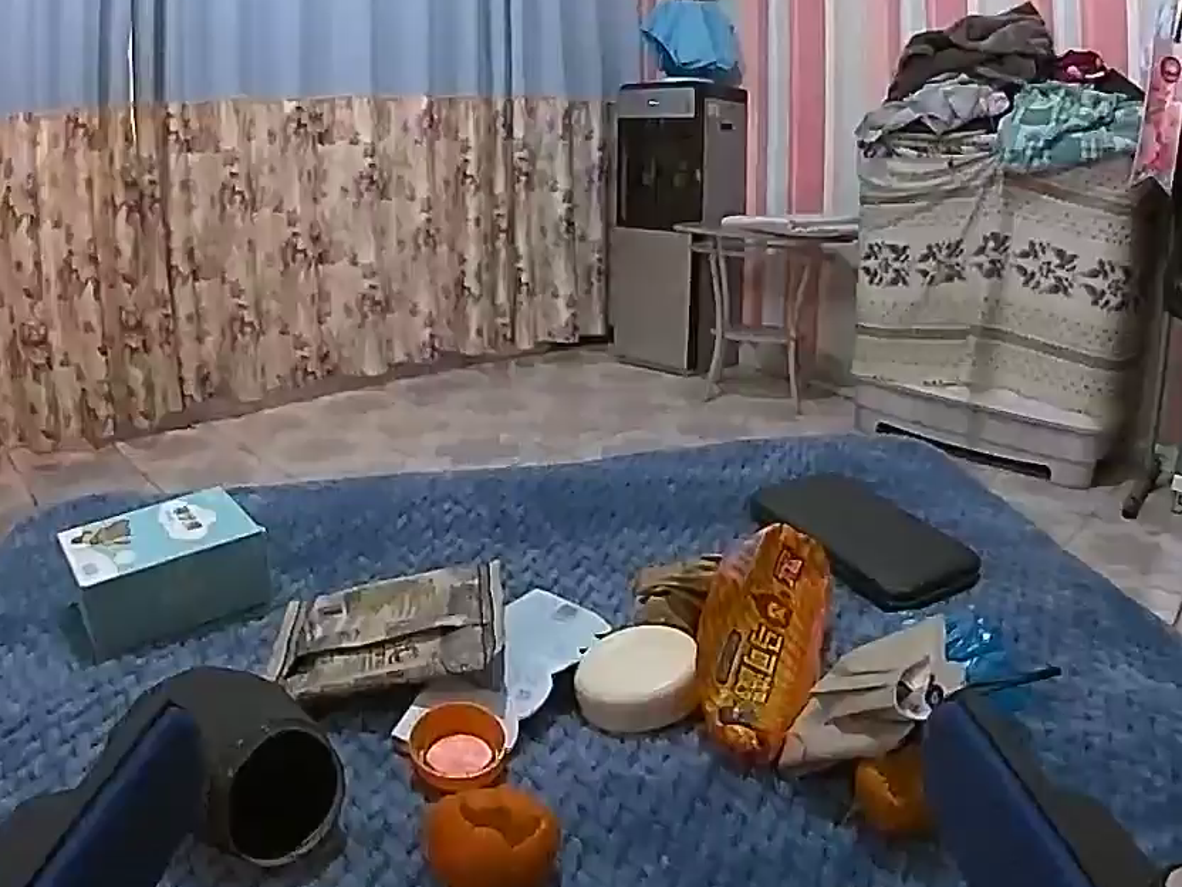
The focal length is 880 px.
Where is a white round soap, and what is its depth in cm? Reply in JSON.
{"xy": [635, 677], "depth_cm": 38.2}
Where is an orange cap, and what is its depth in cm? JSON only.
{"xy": [455, 746], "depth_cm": 35.5}
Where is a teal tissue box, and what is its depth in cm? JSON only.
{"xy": [166, 566], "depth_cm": 43.0}
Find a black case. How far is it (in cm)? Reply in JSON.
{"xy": [861, 540], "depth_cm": 51.9}
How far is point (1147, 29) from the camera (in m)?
1.866
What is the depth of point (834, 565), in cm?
50.7
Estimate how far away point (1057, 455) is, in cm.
200.8
